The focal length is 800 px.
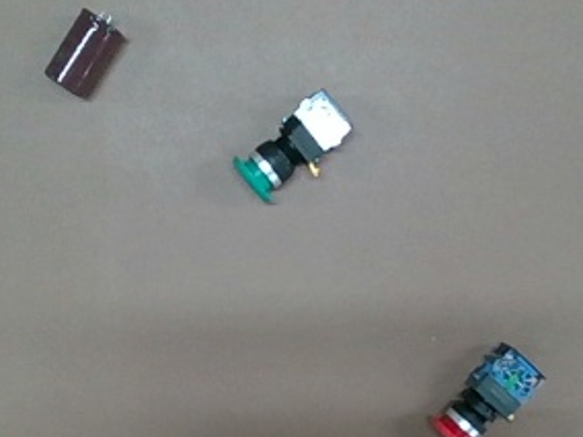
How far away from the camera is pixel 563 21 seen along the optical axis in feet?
1.810

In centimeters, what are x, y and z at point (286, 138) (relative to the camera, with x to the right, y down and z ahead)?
(-0.3, -5.2, 53.5)

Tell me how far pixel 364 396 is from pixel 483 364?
8.8cm

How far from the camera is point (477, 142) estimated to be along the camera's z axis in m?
0.556

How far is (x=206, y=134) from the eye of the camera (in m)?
0.556

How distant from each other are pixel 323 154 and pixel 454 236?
0.110 metres

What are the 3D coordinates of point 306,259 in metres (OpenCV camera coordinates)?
(0.011, 0.030, 0.560)

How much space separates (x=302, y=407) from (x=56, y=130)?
26.1cm

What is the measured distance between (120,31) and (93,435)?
28.6 centimetres

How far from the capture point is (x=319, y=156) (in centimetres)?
53.1

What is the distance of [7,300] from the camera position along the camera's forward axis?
22.14 inches

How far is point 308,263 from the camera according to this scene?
1.839 ft

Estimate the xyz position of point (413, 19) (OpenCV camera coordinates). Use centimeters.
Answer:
(8.2, -13.3, 55.1)

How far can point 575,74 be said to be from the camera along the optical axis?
1.816 feet

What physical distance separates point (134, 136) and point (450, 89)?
21.9cm

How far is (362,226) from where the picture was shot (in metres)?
0.559

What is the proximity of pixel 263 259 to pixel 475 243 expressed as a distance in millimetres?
149

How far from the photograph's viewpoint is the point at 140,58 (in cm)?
55.3
